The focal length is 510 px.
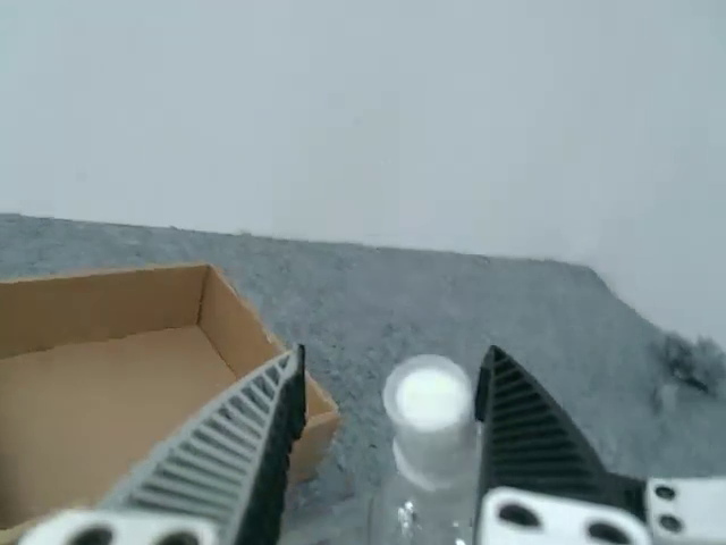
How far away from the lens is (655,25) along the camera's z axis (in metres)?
0.587

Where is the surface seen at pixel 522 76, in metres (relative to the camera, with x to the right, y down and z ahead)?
(0.180, -0.224, 0.575)

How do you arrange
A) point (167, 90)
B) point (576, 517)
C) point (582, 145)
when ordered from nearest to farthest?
point (576, 517)
point (167, 90)
point (582, 145)

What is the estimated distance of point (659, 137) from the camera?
69.6 cm

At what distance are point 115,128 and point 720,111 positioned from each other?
0.713 meters

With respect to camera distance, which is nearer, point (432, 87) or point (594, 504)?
point (594, 504)

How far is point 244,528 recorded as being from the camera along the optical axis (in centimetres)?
7.7

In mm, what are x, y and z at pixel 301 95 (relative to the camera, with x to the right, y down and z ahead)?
(-60, -181, 512)

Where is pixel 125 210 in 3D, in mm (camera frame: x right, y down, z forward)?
(-243, -69, 529)

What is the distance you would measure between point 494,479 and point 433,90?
529mm

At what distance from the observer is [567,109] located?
621 millimetres

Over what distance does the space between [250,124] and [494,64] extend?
270 millimetres

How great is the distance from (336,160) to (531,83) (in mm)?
239

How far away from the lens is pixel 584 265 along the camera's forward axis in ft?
2.700

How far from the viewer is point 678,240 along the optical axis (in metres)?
0.704

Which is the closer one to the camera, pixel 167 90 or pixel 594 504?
pixel 594 504

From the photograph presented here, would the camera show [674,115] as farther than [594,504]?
Yes

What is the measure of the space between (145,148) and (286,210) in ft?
0.525

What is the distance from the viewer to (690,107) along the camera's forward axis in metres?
0.680

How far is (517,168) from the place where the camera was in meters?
0.654

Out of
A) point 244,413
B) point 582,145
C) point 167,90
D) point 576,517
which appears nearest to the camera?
point 576,517

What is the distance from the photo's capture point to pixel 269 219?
0.588 m

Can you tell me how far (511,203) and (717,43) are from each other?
0.310 m
